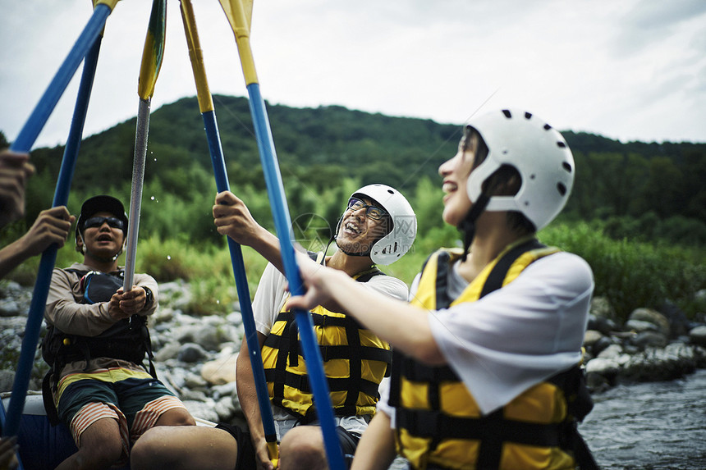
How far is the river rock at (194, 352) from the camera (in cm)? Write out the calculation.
Edge pixels: (177, 354), (207, 354)
True size ≈ 35.6 cm
Size in pixels = 207 - 177 = 30 px
Focal length ≈ 500 px
Distance = focal length · true size / size in pixels = 500 · 35.6 / 30 = 593.3 cm
